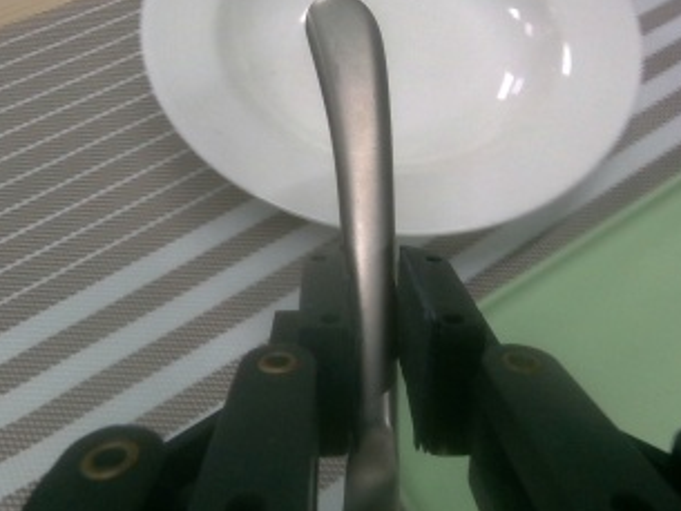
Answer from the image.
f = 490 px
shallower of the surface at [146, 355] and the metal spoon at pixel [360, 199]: metal spoon at pixel [360, 199]
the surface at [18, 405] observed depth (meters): 0.17
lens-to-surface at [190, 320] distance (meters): 0.19
